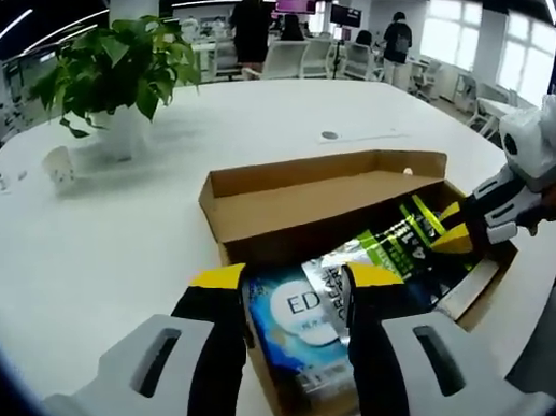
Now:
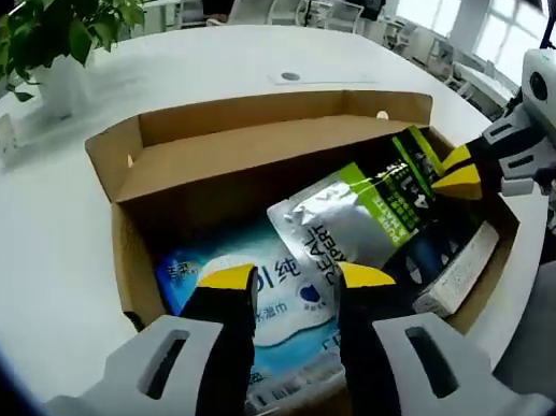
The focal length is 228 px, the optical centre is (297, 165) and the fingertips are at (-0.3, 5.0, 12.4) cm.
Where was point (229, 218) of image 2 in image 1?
[284, 258]
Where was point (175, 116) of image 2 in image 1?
[241, 174]
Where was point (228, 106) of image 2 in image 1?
[285, 168]
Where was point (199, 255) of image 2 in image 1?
[271, 281]
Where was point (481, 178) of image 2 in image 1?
[469, 232]
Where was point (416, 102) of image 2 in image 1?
[433, 160]
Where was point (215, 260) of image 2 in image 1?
[283, 285]
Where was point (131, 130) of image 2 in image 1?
[209, 186]
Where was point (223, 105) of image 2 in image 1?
[281, 167]
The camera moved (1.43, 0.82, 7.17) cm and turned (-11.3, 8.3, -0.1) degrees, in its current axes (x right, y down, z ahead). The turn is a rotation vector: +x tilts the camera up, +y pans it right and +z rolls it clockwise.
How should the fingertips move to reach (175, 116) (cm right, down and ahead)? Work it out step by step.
In image 1: (241, 174)
Lens distortion: too large to triangulate
Estimated depth ≈ 23.0 cm
Right of the camera ≈ -13.9 cm
Down from the camera ≈ -5.5 cm
Offset = (right, down, depth) - fingertips = (-13.9, -5.5, 23.0) - (-0.3, 5.0, 12.4) = (-13.6, -10.5, 10.6) cm
Would closing now pinch that exact spot? no
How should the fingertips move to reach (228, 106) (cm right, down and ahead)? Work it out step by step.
In image 1: (285, 168)
Lens distortion: too large to triangulate
Estimated depth ≈ 25.9 cm
Right of the camera ≈ -8.3 cm
Down from the camera ≈ -7.0 cm
Offset = (right, down, depth) - fingertips = (-8.3, -7.0, 25.9) - (-0.3, 5.0, 12.4) = (-8.0, -12.0, 13.5) cm
Would closing now pinch that exact spot? no
